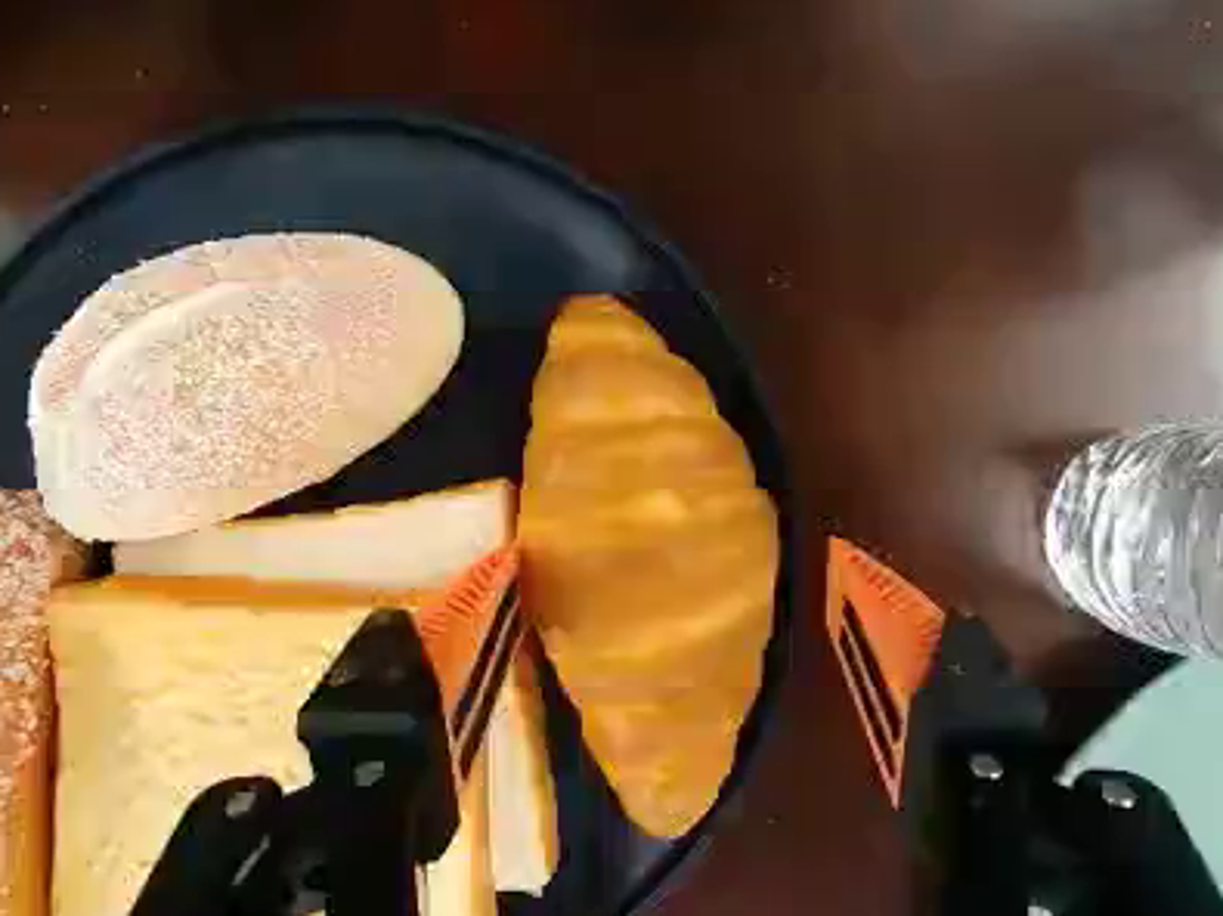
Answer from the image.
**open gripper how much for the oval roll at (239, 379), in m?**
0.063 metres

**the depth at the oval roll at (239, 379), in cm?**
16.8 centimetres

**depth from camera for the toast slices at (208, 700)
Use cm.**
18.0 centimetres

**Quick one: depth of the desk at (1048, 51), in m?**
0.228 metres

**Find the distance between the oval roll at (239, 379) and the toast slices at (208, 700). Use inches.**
3.2 inches

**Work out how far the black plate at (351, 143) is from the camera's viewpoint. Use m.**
0.212 metres

